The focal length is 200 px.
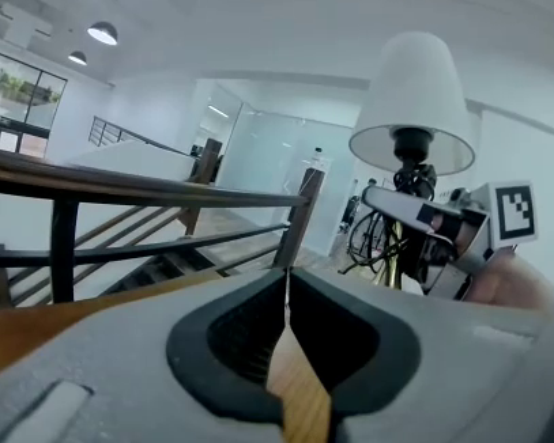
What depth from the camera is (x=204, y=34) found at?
2.29 metres

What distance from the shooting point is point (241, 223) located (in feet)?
13.50

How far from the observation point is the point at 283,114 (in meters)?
3.94

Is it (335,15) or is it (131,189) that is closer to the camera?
(131,189)

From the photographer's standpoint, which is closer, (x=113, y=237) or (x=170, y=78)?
(x=113, y=237)

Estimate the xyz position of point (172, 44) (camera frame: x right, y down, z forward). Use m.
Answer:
(-2.079, -3.160, 2.703)

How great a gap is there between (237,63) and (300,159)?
2221 mm

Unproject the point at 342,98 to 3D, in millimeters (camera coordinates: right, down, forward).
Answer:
(1196, -2214, 3165)

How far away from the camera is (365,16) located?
4.181ft

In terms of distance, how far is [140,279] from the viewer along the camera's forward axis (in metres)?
2.19

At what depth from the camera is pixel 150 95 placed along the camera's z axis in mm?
3472

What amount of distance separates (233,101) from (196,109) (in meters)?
1.29

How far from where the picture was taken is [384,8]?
1167 mm

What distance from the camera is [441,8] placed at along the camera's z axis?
0.91 m

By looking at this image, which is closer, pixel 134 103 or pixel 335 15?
pixel 335 15

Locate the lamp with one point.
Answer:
(411, 102)

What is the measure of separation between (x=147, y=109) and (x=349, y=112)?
4.12m

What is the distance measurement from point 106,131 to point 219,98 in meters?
3.52
